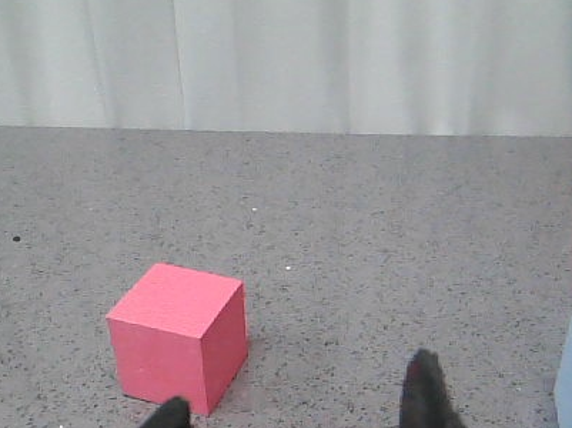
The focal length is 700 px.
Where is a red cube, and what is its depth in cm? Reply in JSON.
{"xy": [176, 328], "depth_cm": 39.0}
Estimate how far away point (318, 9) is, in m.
0.704
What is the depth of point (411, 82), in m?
0.739
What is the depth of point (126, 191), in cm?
66.9
